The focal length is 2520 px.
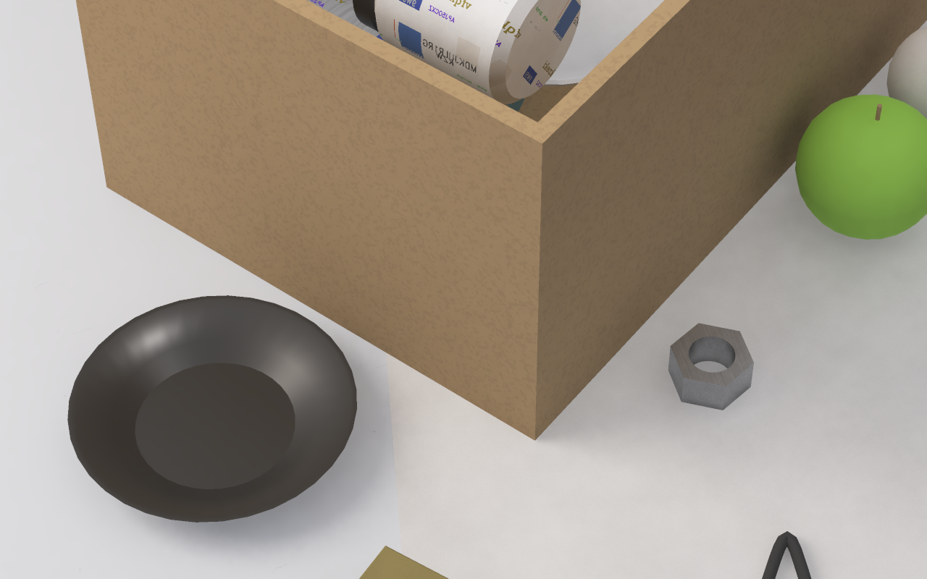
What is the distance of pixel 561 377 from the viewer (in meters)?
1.293

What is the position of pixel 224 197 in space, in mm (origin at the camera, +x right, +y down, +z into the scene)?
(-128, -49, 1348)

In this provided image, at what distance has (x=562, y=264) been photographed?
48.17 inches

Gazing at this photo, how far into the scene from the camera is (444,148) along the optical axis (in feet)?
3.903

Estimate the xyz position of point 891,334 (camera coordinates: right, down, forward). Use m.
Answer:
(0.230, 0.024, 1.350)

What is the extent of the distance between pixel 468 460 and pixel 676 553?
0.391ft

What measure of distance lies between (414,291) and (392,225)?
43 millimetres

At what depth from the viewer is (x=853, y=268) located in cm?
138.1

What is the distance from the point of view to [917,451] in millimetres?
1298

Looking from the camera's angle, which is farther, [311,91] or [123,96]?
[123,96]

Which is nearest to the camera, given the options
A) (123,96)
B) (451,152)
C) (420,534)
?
(451,152)

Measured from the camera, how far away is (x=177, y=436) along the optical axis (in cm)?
130.3

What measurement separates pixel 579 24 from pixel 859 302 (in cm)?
21.5

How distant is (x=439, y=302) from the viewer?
127.8 centimetres

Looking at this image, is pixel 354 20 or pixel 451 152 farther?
pixel 354 20

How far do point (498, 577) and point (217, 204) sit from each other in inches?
10.42

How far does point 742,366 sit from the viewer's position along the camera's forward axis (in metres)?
1.309
